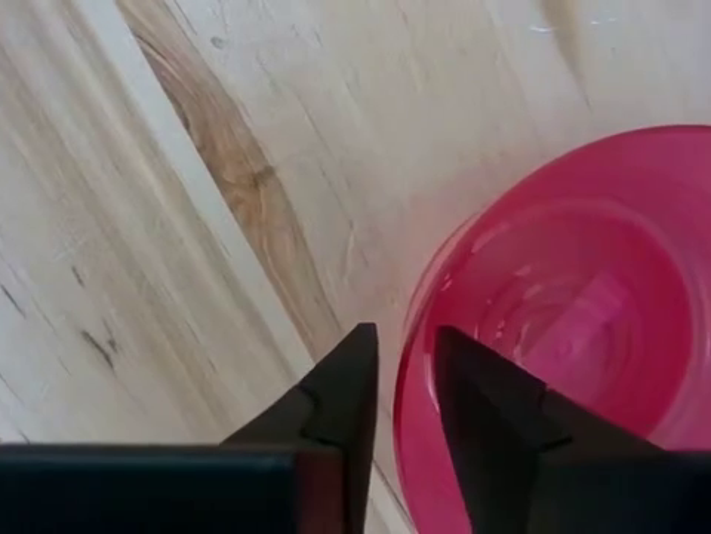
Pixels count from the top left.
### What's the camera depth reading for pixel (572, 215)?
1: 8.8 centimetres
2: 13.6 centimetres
2: 13.6 centimetres

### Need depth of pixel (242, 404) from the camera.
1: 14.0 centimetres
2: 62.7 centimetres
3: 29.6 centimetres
1: 14.0 centimetres

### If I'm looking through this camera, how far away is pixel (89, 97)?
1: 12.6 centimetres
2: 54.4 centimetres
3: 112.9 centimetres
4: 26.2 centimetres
1: 12.6 centimetres

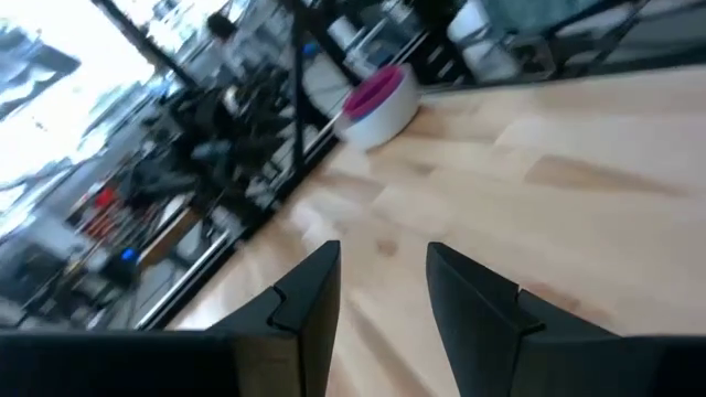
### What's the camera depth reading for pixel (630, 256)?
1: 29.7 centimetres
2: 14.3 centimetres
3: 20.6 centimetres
3: 20.6 centimetres

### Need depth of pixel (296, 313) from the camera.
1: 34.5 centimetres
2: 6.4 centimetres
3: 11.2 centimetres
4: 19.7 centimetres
2: 6.4 centimetres

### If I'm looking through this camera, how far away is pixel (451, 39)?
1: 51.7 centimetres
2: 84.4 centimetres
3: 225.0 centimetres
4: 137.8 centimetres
2: 84.4 centimetres

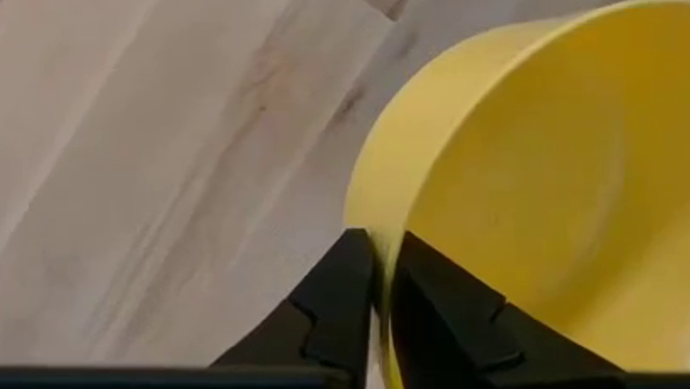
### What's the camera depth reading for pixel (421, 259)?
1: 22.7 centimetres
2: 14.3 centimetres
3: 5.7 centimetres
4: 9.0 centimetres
4: 9.0 centimetres

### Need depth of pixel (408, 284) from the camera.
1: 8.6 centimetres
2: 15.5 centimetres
1: 8.6 centimetres

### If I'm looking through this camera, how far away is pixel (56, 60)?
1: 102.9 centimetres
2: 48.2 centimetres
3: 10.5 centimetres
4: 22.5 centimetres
4: 22.5 centimetres

